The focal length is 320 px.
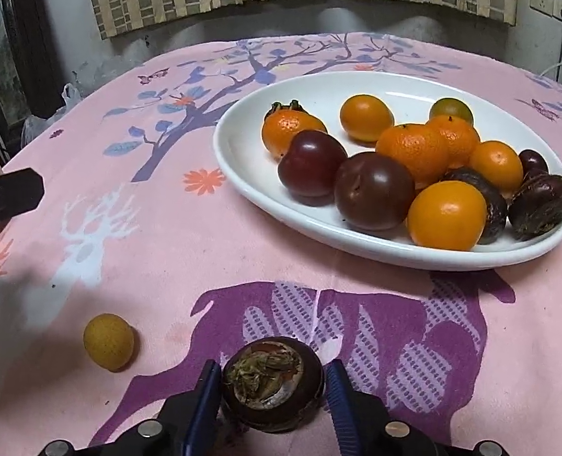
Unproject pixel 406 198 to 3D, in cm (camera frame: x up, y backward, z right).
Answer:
(1.5, -14.2, 5.8)

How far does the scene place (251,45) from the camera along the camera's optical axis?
21.54 inches

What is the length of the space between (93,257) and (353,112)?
0.666 feet

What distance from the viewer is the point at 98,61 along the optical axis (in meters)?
1.16

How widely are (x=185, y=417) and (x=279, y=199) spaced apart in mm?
133

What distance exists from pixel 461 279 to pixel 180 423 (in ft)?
0.46

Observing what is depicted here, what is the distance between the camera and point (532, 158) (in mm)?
166

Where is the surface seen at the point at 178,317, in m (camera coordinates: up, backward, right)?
(-0.042, -0.147, -0.050)

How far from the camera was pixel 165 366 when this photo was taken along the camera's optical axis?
0.13m

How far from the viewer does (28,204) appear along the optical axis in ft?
0.35

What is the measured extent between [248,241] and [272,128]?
77 mm

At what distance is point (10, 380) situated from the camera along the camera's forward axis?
4.82 inches

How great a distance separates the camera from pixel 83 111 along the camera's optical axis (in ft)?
1.43

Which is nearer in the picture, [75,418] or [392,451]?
[392,451]

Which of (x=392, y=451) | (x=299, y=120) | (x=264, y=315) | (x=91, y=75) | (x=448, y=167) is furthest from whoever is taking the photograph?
(x=91, y=75)

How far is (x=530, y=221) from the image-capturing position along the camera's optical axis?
130mm

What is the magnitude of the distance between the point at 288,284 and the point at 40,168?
14.08 inches

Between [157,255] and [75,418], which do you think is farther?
[157,255]

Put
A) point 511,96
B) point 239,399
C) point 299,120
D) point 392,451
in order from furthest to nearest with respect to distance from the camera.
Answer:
point 511,96 → point 299,120 → point 239,399 → point 392,451

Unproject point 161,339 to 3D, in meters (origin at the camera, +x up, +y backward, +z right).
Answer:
(-0.051, -0.138, -0.057)

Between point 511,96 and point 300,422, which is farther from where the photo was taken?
point 511,96

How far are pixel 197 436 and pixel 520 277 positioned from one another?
0.17m

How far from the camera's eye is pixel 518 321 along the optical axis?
12.1cm
